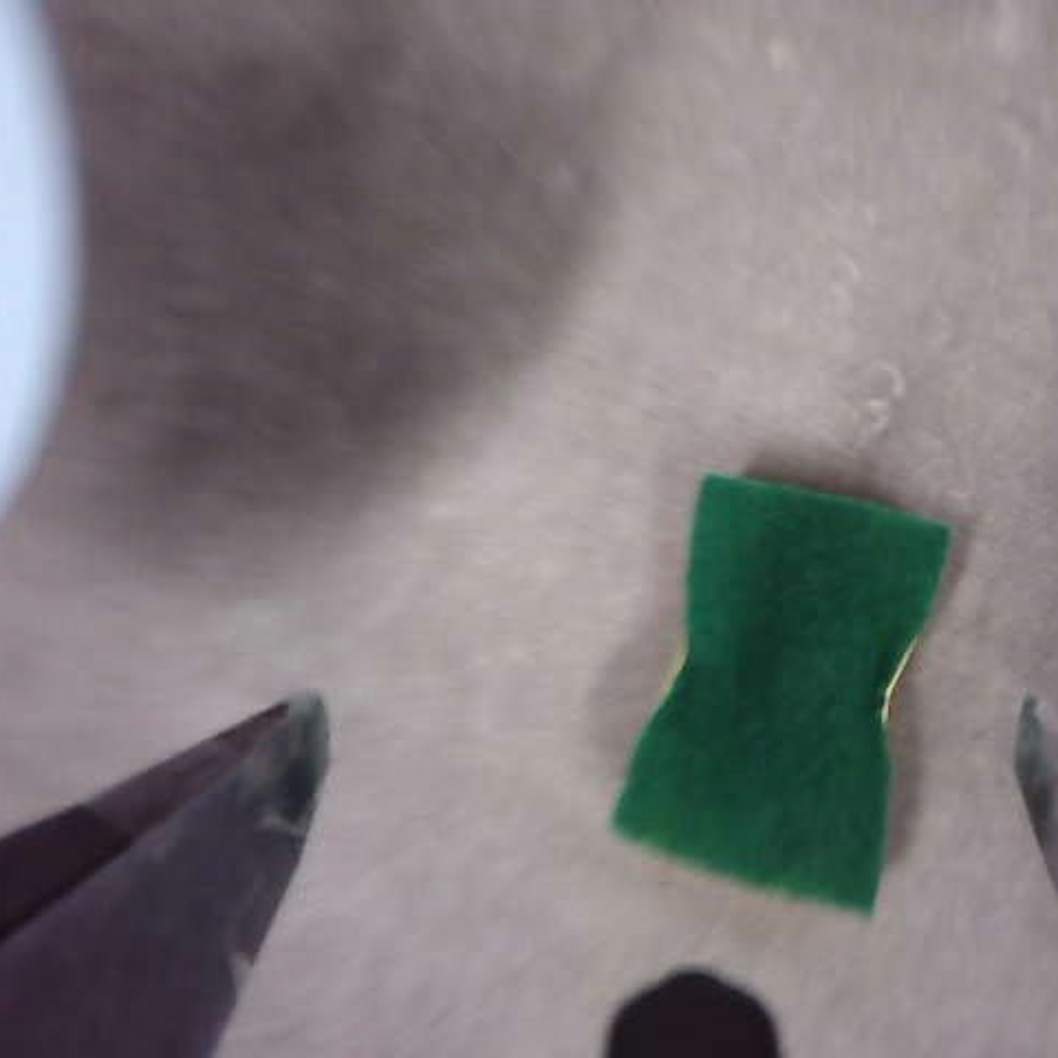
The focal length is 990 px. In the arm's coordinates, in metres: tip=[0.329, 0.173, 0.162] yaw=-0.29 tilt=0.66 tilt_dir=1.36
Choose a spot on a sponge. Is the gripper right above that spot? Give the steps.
Sponge: pixel (759, 770)
Spot straight below the gripper: (700, 766)
Offset right in the picture: about 0.015 m
Offset up in the picture: about -0.001 m
Picture right, in the arm's axes = (cos(yaw), sin(yaw)) = (cos(-0.29), sin(-0.29)) = (0.958, -0.286)
Picture up, in the arm's axes = (-sin(yaw), cos(yaw)) = (0.286, 0.958)
Move = offset right * picture right + offset up * picture up = 0.015 * (0.958, -0.286) + (-0.001) * (0.286, 0.958) = (0.014, -0.005) m
Goal = tip + move = (0.329, 0.173) + (0.014, -0.005) = (0.343, 0.168) m
Distance to move = sqrt(0.014^2 + (-0.005)^2) = 0.015 m
Lined up (within 0.02 m)? 0.015 < 0.02, so yes
